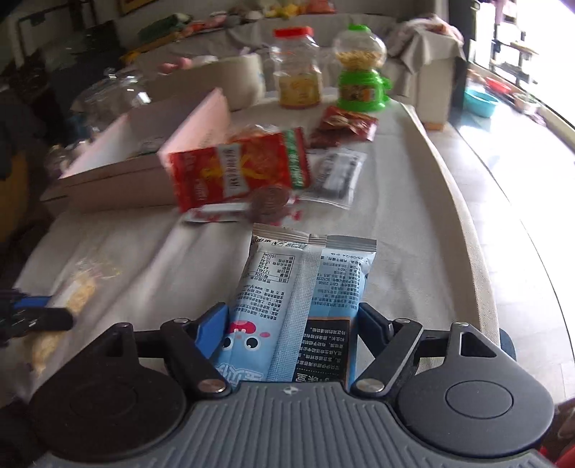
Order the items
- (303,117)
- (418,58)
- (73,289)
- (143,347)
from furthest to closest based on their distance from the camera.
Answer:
(418,58), (303,117), (73,289), (143,347)

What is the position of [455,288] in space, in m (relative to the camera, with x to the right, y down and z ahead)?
(0.121, 0.033, 0.169)

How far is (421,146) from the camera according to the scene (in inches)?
11.48

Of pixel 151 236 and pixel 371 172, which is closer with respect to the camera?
pixel 151 236

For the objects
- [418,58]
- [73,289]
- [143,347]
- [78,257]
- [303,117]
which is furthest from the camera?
[418,58]

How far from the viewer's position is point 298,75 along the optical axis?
1.250 ft

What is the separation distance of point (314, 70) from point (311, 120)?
10.1cm

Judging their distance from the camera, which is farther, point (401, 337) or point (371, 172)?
point (371, 172)

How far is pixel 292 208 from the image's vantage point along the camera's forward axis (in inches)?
9.70

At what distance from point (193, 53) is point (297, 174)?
7.127ft

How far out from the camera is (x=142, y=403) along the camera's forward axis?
45 millimetres

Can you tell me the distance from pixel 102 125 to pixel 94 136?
0.04 metres

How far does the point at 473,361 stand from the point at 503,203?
4.318 feet

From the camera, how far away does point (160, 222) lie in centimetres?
26.0

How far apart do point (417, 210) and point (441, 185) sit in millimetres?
43

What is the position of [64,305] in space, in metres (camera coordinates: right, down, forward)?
(-0.184, 0.050, 0.155)

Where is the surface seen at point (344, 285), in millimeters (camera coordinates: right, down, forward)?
(27, 21, 134)

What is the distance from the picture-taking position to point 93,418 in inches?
1.45

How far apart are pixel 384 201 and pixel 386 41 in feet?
5.36

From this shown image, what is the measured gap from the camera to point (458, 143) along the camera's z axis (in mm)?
1314

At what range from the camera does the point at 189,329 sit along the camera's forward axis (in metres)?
0.10

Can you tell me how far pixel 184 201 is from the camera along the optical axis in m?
0.26
